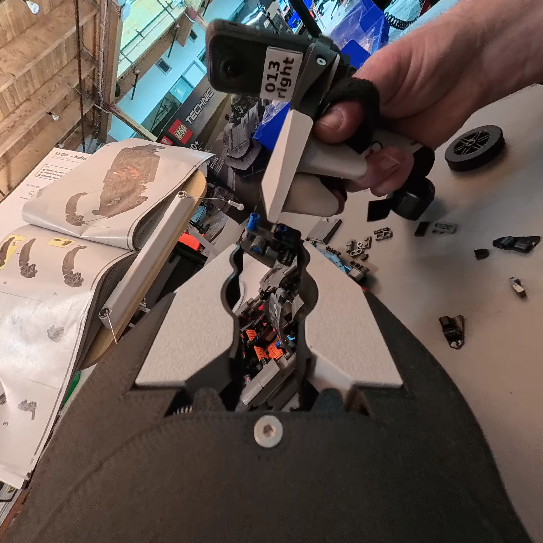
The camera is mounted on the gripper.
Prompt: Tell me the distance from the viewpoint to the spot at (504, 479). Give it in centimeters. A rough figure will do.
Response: About 13 centimeters from the camera.

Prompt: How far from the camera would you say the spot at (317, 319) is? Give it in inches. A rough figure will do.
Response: Estimated at 3 inches.

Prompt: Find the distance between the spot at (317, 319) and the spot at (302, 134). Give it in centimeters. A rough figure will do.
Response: Roughly 10 centimeters in a straight line.

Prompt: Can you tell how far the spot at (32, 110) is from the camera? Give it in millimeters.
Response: Roughly 4026 millimeters.

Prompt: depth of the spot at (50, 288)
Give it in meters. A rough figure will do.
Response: The depth is 0.29 meters.

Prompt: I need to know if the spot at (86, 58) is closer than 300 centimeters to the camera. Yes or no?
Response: no

